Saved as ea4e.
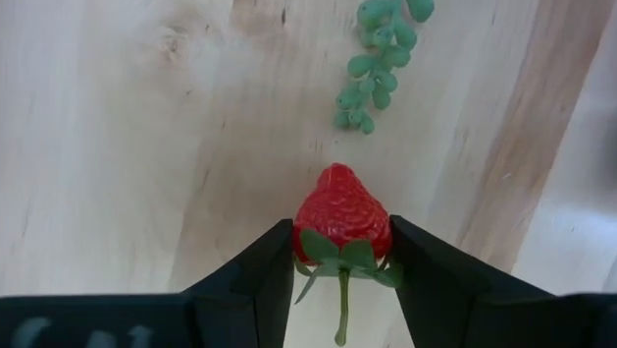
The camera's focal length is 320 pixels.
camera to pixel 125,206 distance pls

11 cm

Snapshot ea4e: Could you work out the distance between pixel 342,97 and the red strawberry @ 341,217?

4 cm

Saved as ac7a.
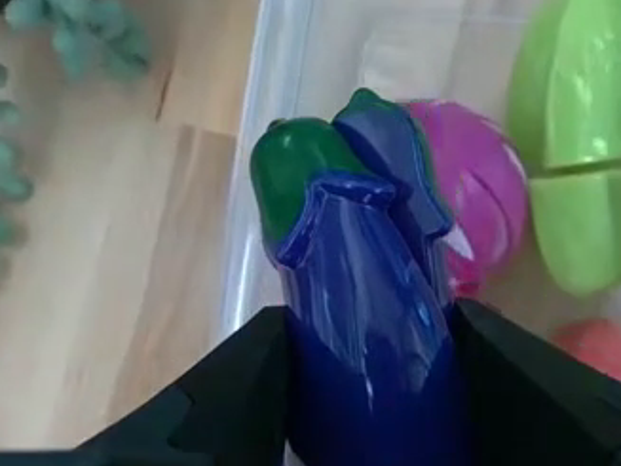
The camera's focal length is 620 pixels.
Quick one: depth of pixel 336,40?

19 cm

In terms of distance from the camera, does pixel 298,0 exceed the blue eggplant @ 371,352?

Yes

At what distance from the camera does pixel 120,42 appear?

17 cm

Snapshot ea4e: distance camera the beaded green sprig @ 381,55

10 cm

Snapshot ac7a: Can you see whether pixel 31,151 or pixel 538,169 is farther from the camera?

Pixel 31,151

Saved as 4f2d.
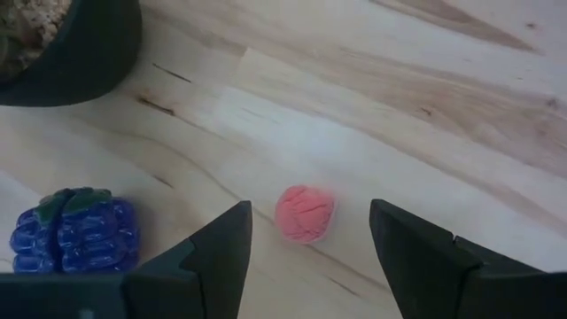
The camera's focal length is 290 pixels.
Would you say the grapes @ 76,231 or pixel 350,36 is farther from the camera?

Pixel 350,36

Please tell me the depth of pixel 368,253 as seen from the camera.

14 cm

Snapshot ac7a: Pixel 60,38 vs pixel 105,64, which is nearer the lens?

Pixel 60,38

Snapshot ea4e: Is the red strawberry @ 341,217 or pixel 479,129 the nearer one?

The red strawberry @ 341,217

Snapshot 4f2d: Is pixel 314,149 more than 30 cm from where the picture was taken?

No

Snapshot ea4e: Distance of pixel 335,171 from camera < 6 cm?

No

